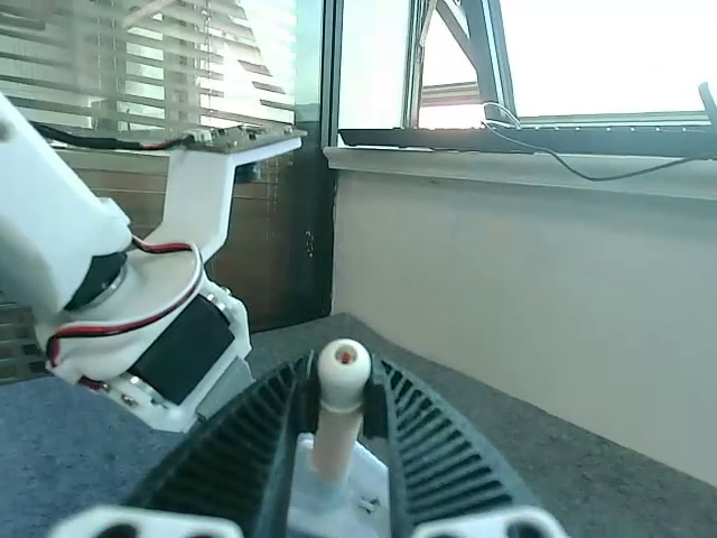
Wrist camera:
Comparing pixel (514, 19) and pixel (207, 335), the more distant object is pixel (514, 19).
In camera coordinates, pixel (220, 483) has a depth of 8.4 centimetres.
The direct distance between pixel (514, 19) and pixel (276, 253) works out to 46.2 centimetres.
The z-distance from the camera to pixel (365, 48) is 71.3 centimetres.
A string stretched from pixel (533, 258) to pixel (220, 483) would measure 52.5 centimetres.
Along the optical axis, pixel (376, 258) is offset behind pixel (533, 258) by 19.5 centimetres.
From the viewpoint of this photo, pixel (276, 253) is 77.2 centimetres away.
